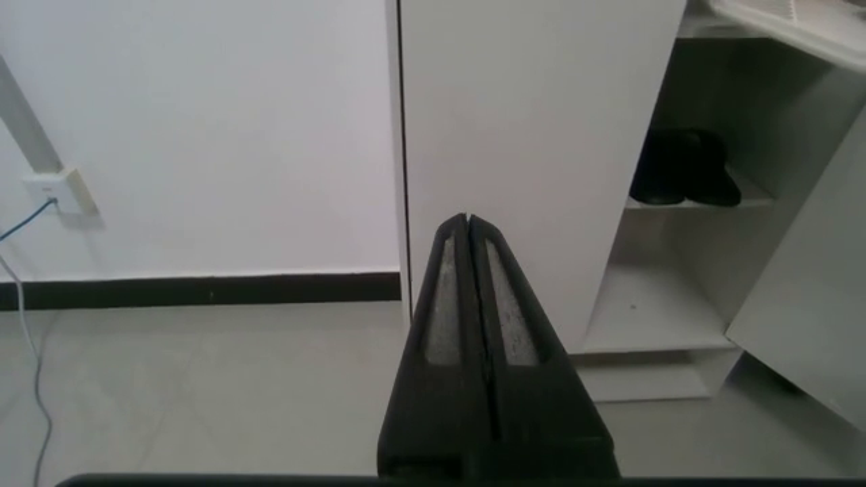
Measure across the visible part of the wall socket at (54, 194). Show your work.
Real size ≈ 7.7 cm
Opposite edges: (34, 197), (87, 190)
Apparent size = √((87 − 34)² + (197 − 190)²) = 53 px
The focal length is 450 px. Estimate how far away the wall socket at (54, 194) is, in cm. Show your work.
Depth = focal length × real size / apparent size = 450 × 7.7 / 53 = 65.4 cm
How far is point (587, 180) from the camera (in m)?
0.437
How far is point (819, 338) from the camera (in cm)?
50.5
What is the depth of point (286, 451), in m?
0.630
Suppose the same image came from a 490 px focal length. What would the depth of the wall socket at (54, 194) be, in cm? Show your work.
Depth = focal length × real size / apparent size = 490 × 7.7 / 53 = 71.2 cm
